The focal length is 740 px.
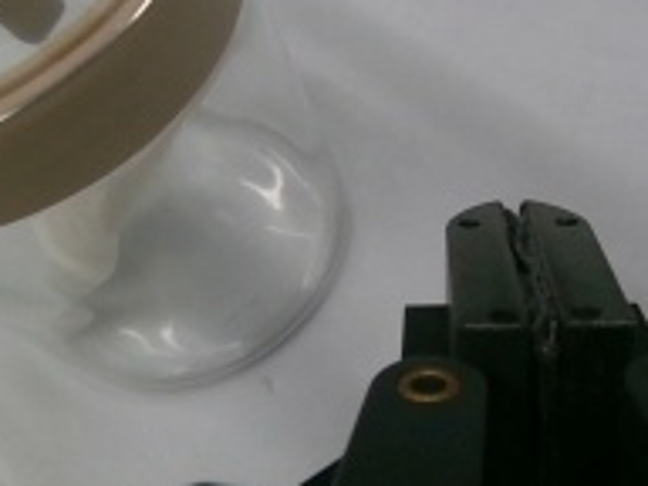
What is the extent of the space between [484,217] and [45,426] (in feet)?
0.39

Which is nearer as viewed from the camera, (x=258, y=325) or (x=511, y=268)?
(x=511, y=268)

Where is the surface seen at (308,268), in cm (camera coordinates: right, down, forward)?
(-0.3, 0.6, 17.8)

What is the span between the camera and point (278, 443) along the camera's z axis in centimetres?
16.0

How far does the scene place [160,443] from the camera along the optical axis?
0.548 ft

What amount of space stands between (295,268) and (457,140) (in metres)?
0.05

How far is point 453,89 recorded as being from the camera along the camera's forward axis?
191mm

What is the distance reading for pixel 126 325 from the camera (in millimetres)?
181

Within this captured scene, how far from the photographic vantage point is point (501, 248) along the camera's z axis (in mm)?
91

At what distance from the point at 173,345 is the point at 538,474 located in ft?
0.37

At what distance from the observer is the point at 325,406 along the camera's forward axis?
16.1 centimetres

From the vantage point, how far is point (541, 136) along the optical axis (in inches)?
7.02

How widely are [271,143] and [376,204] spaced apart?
3.5 centimetres

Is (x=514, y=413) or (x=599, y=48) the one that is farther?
(x=599, y=48)

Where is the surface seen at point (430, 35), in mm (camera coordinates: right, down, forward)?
(30, -58, 201)

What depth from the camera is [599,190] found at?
168mm

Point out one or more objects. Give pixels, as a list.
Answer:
- glass jar [59, 113]

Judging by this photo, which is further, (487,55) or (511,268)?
(487,55)
